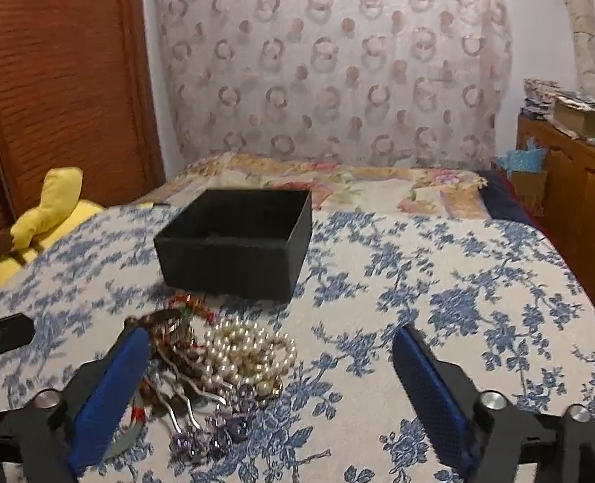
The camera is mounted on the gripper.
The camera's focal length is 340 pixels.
From where this photo was taken, how far away is the spot at pixel (x=131, y=65)? I need it in centimetres. Roughly is fine.
Answer:
117 cm
Q: distance between the spot at pixel (x=131, y=65) and the spot at pixel (x=207, y=311)? I need it in centimetres. Roughly is fine.
Answer:
133 cm
Please report the distance between the lens and the spot at pixel (x=474, y=7). I need it in centimetres. Roughly is fine.
Answer:
153 cm
i need the depth for the spot at pixel (x=459, y=61)
I need it in centimetres. Roughly is fine.
Answer:
172 cm
I want the one farther from the camera, the spot at pixel (x=129, y=273) or the spot at pixel (x=207, y=311).
Answer:
the spot at pixel (x=129, y=273)
Depth comparison between the spot at pixel (x=145, y=260) and the spot at pixel (x=145, y=95): which is farther?
Answer:
the spot at pixel (x=145, y=95)
Determine the distance from the spot at pixel (x=145, y=260) to the spot at pixel (x=474, y=7). I need it in centimetres. Roughly is fine.
Answer:
226 cm
